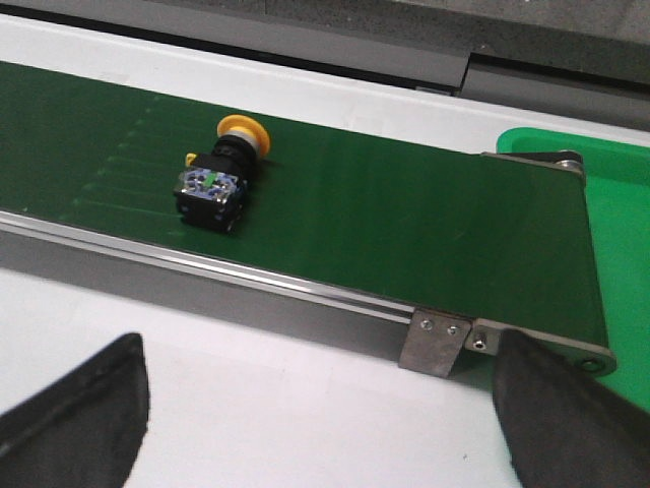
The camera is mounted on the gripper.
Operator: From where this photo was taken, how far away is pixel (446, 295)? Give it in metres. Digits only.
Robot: 0.297
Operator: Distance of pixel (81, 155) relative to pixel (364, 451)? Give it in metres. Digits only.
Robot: 0.277
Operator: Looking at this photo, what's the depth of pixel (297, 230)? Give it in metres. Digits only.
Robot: 0.325
